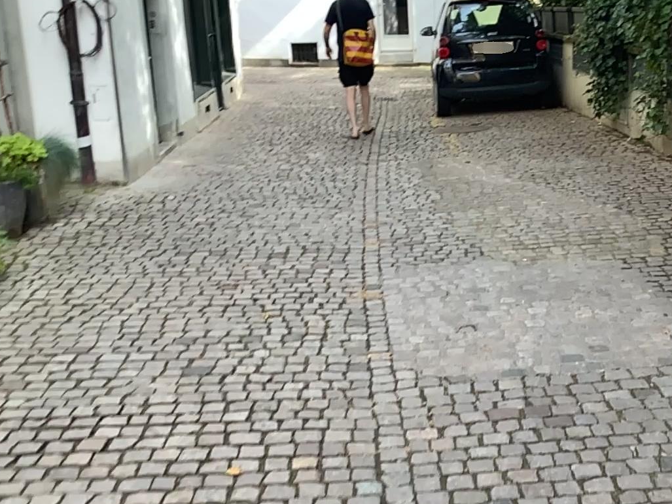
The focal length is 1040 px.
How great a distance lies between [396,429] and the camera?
12.1 feet

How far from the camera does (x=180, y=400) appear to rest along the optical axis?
160 inches

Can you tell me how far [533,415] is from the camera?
369cm

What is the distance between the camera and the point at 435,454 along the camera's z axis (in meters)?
3.45

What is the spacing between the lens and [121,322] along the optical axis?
508cm

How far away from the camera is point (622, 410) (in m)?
3.66
